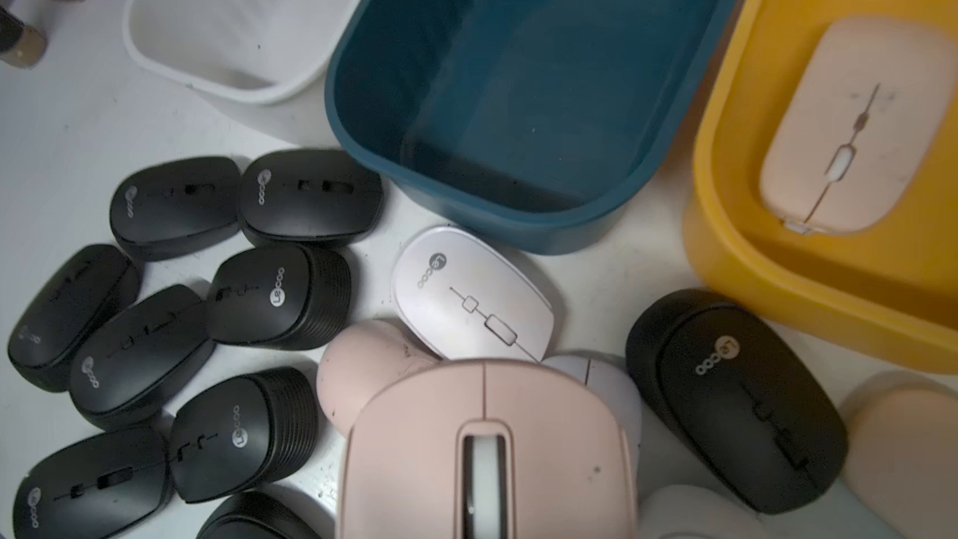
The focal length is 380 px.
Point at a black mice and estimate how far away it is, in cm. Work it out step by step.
Position in the image: (724, 380)
Edges: (691, 444), (789, 348)
Size in the image = √((789 - 691)² + (444 - 348)²) = 137 px
Physical size ≈ 5.7 cm
Distance = focal length × physical size / size in the image = 380 × 5.7 / 137 = 15.8 cm
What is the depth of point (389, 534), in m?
0.068
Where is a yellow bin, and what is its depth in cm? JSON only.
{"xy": [912, 291], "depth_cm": 17.6}
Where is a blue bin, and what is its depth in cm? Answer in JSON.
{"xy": [510, 98], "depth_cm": 23.6}
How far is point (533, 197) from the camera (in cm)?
22.0
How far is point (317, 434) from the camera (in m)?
0.216
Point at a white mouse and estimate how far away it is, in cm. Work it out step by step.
Position in the image: (472, 307)
Edges: (434, 351), (507, 260)
Size in the image = √((507 - 434)² + (351 - 260)²) = 117 px
Physical size ≈ 5.8 cm
Distance = focal length × physical size / size in the image = 380 × 5.8 / 117 = 18.8 cm
